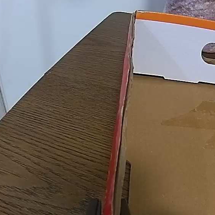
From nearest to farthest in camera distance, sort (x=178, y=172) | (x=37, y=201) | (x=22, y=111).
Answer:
(x=37, y=201) → (x=178, y=172) → (x=22, y=111)

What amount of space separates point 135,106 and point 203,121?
6.8 centimetres

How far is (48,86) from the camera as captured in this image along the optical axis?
0.987ft

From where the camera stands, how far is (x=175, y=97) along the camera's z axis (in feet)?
0.94

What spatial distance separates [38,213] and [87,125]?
96mm

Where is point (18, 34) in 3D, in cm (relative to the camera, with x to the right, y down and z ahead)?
(-20.8, -17.4, 63.4)

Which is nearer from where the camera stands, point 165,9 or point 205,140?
point 205,140

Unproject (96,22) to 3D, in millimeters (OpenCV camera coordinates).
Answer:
(-21, -168, 540)

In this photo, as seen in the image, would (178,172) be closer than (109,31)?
Yes

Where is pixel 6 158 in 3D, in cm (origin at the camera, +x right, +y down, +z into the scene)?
(-8.5, 4.2, 22.4)

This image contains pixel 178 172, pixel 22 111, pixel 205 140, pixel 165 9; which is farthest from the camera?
pixel 165 9

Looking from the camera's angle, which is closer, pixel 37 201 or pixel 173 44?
pixel 37 201

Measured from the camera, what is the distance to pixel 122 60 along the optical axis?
0.35m

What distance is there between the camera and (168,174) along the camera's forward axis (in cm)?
21.4

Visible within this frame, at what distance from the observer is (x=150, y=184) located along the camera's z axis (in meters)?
0.21

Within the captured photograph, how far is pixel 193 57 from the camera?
0.29 metres

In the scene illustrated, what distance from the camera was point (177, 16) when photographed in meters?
0.27

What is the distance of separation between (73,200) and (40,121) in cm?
9.2

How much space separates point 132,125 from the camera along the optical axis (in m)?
0.25

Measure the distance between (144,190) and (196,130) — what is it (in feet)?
0.28

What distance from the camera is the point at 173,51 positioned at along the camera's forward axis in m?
0.29

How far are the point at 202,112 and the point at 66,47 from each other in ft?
1.33

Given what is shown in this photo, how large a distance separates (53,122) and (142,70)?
113 millimetres
